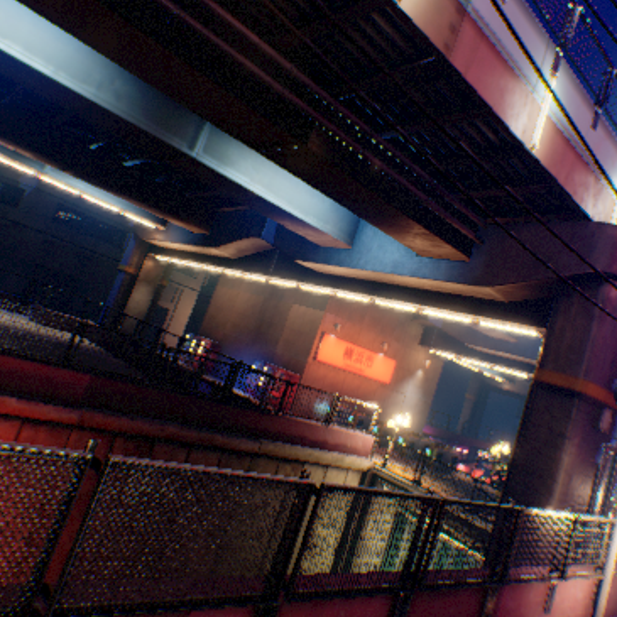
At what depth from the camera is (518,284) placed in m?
15.3

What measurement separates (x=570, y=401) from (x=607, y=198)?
5.81m

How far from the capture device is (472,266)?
16425 mm

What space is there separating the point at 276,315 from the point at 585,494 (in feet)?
72.0

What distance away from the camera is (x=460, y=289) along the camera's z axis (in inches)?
686

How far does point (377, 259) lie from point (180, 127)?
8113 millimetres

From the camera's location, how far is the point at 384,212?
1487cm

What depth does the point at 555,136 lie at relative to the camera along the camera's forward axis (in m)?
12.3

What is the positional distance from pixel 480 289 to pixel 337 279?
7785 millimetres

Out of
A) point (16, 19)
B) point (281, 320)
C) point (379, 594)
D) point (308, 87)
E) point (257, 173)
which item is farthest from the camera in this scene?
point (281, 320)

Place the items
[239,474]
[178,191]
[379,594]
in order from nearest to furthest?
[239,474] → [379,594] → [178,191]

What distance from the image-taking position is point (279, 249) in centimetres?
2415

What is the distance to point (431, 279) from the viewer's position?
17.4 m

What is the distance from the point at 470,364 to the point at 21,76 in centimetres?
5034

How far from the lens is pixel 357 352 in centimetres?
3254

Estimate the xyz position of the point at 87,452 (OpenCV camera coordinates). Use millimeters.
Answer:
(-1597, 1027, 4175)

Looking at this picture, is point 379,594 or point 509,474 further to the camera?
point 509,474

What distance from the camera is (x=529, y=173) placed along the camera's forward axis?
1344 centimetres

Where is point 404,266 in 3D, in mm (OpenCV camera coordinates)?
(3383, -1517, 18459)

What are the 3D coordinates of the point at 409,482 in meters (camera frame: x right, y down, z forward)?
(3.97, 6.59, 21.09)

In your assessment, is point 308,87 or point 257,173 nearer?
point 308,87

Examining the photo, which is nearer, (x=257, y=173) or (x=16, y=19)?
(x=16, y=19)

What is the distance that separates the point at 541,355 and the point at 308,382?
692 inches
